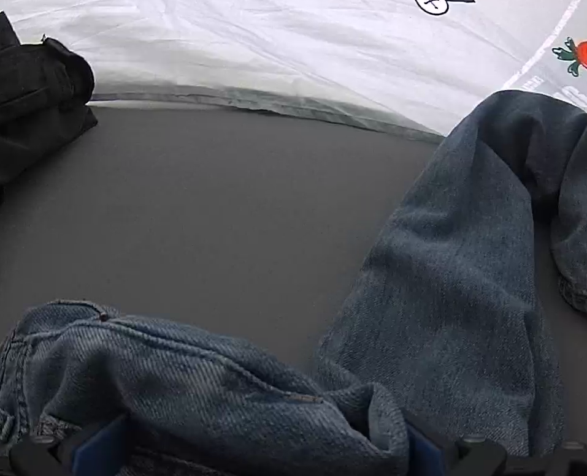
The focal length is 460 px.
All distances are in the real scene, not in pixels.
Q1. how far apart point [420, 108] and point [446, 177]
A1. 10.8 centimeters

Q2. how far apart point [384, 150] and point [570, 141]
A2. 17.8 centimeters

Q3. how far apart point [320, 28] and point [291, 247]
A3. 20.8 centimeters

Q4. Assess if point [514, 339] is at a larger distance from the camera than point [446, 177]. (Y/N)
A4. N

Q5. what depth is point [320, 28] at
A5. 38.5 centimeters

